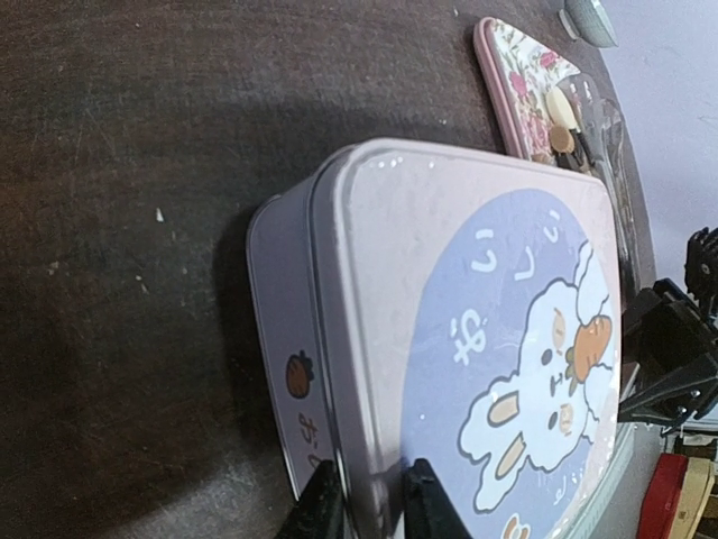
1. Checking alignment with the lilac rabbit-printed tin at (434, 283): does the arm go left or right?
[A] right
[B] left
[A]
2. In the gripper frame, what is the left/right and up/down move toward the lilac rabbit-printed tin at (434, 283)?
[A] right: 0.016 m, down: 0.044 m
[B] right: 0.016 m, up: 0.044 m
[B]
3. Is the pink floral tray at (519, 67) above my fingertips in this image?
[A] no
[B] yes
[B]
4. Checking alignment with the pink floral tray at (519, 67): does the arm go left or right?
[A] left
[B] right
[B]
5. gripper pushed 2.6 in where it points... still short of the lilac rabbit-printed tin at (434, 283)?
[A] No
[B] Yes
[A]
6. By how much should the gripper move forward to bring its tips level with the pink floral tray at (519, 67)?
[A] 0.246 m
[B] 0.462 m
[A]
